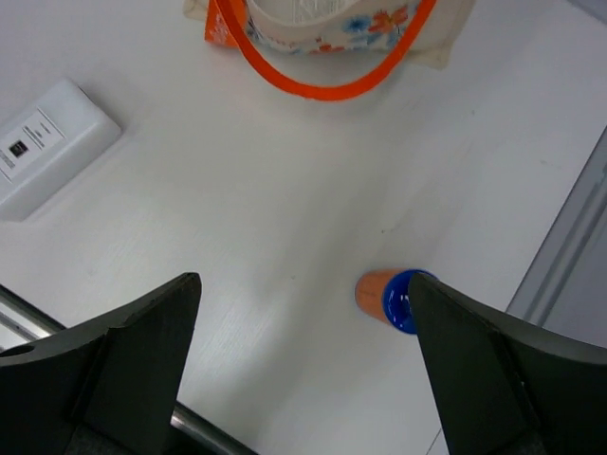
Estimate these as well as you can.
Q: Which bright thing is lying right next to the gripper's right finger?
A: an orange object with a blue rim
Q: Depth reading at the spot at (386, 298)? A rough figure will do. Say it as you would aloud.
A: Thirty-one centimetres
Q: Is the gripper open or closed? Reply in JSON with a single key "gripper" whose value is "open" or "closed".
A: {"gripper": "open"}
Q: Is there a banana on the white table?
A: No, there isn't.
